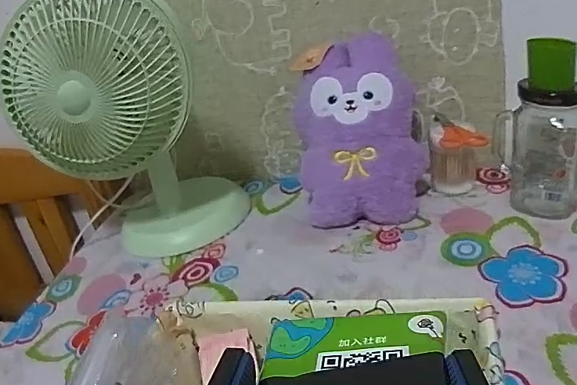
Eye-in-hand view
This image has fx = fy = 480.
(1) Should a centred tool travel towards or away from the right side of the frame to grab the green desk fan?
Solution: away from
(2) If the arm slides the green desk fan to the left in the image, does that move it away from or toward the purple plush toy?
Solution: away from
